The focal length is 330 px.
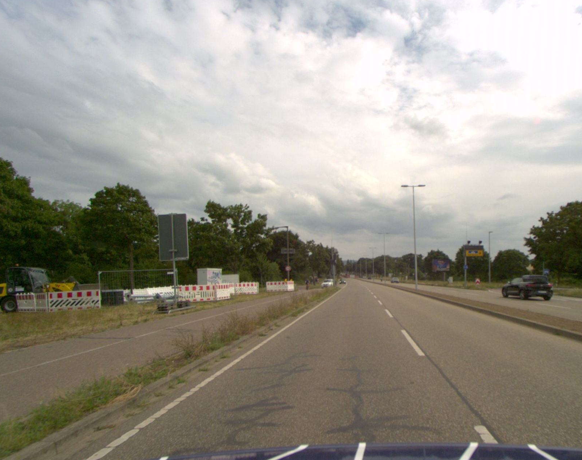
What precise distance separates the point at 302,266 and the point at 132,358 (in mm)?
67783

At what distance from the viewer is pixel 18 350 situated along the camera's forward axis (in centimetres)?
867

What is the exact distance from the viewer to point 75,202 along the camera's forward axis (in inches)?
2162

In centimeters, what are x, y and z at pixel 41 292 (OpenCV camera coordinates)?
(-1370, 379, 2200)

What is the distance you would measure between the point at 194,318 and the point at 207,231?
105 feet

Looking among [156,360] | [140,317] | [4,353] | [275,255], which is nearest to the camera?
[156,360]

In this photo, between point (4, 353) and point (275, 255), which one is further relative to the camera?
point (275, 255)

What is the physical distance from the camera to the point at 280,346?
26.5 feet

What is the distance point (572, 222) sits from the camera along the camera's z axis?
37077mm

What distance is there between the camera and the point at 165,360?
22.7ft

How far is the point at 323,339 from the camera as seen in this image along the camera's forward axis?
856cm

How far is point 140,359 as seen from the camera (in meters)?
7.22

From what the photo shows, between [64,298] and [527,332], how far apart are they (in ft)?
66.4

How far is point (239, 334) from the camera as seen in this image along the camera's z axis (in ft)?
28.0

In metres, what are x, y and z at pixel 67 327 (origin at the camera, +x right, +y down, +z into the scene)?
(-6.74, 3.15, 11.75)

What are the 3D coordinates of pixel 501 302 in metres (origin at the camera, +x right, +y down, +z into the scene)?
(13.27, 4.41, 18.15)

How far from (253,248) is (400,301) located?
31.5 metres

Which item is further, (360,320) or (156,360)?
(360,320)

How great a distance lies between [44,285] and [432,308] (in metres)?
21.6

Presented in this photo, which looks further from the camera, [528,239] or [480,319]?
[528,239]

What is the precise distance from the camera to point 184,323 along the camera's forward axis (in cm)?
1224

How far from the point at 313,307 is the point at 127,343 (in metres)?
10.9

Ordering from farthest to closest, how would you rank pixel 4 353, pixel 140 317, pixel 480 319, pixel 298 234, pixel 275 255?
1. pixel 298 234
2. pixel 275 255
3. pixel 140 317
4. pixel 480 319
5. pixel 4 353
